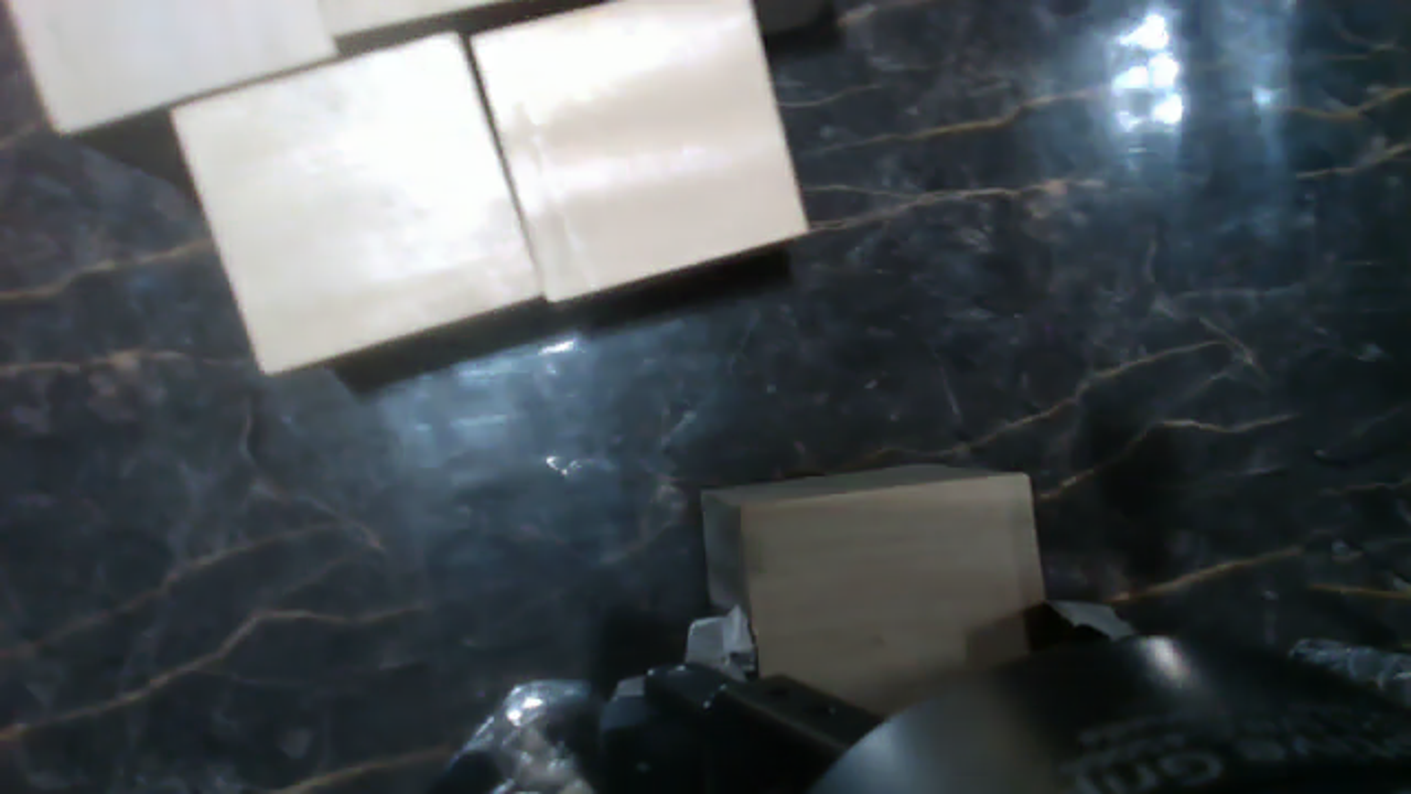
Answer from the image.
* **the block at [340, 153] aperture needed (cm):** 6
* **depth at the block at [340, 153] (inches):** 8
